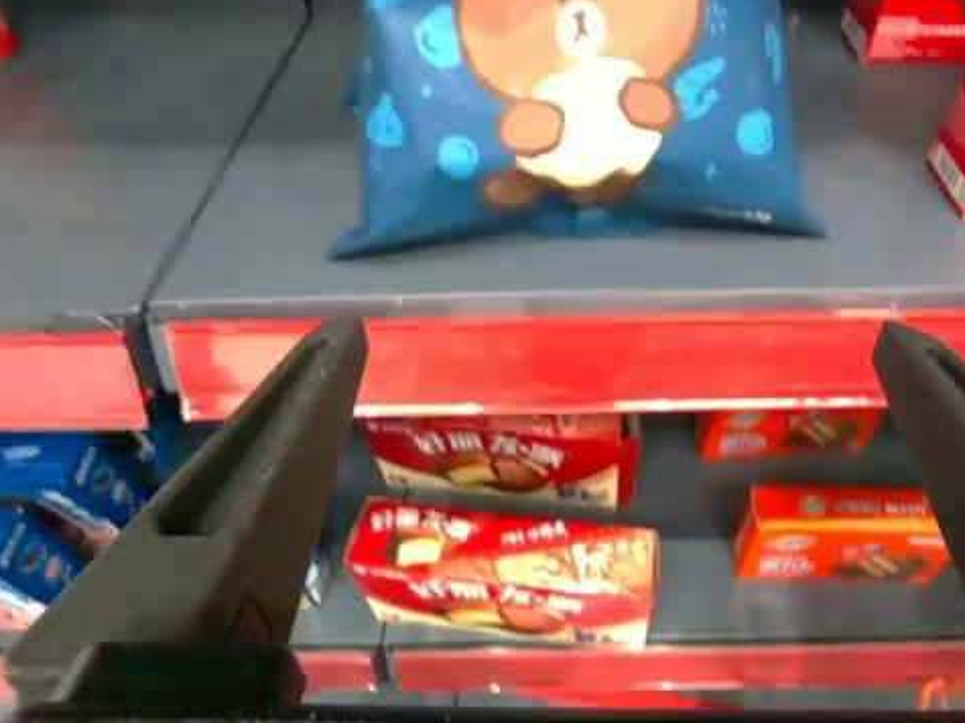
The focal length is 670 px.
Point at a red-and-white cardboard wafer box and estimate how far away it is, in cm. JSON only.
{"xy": [529, 577], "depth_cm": 49.9}
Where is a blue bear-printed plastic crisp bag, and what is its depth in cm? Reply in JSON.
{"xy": [573, 112], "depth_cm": 23.2}
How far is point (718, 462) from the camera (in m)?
0.674
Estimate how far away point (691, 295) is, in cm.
26.4
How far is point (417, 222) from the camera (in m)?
0.252
